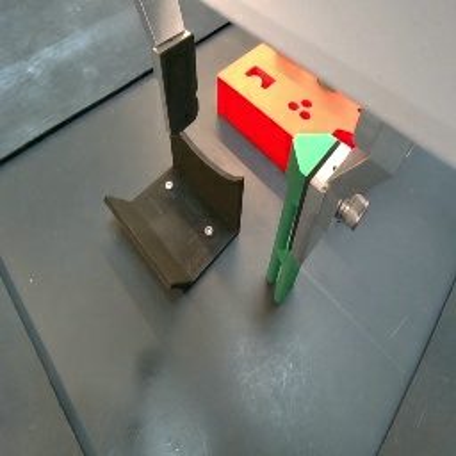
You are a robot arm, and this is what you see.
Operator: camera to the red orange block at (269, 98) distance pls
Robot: 38.1 cm.
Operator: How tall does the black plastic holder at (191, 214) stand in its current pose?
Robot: 6.1 cm.
